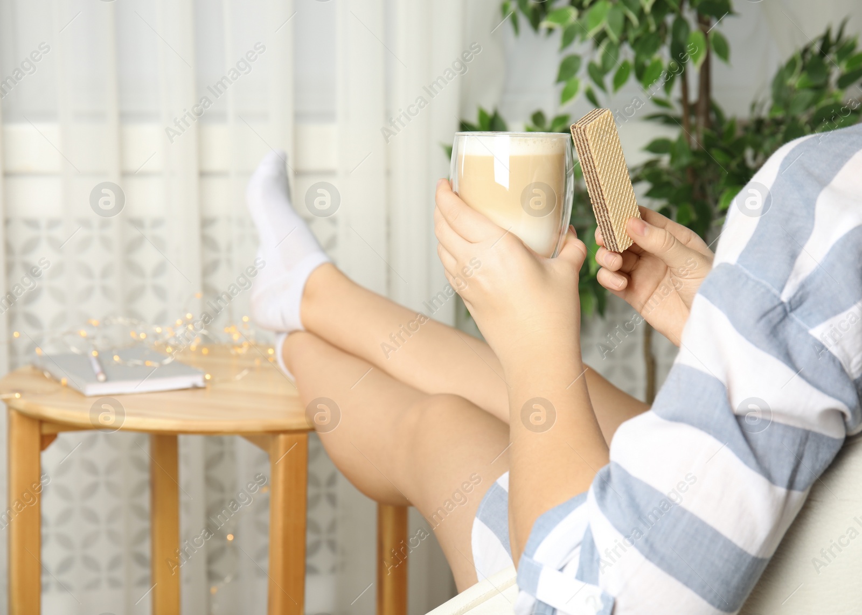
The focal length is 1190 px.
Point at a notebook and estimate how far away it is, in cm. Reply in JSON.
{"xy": [122, 372], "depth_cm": 126.9}
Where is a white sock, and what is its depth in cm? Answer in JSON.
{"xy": [280, 247], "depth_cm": 141.4}
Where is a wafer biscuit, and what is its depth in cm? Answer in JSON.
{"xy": [606, 176], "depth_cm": 85.2}
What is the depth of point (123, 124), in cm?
150.7
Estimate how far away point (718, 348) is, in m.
0.746
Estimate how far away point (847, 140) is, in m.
0.749
